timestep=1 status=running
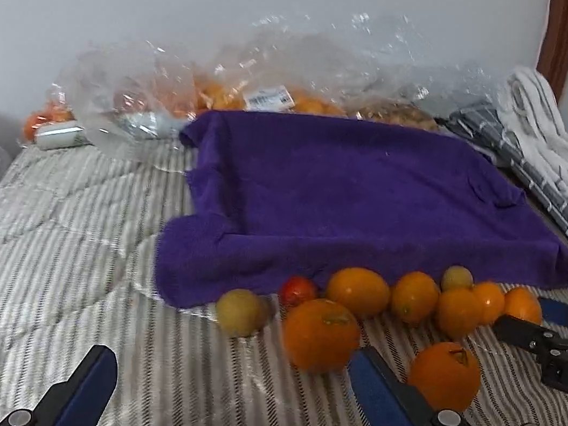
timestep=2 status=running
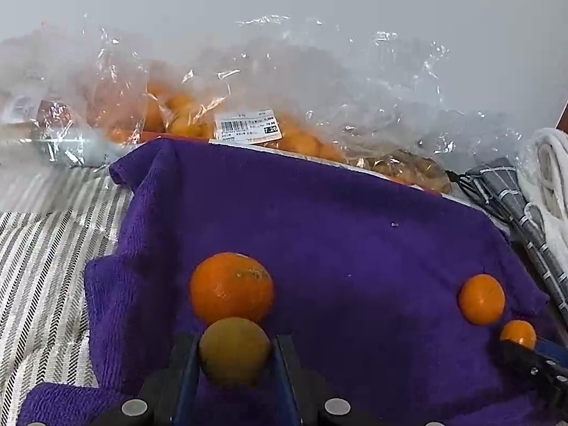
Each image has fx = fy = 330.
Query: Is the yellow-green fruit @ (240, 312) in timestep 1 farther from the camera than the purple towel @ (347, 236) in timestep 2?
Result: No.
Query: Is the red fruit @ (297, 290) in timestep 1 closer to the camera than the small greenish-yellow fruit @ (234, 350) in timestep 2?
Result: No.
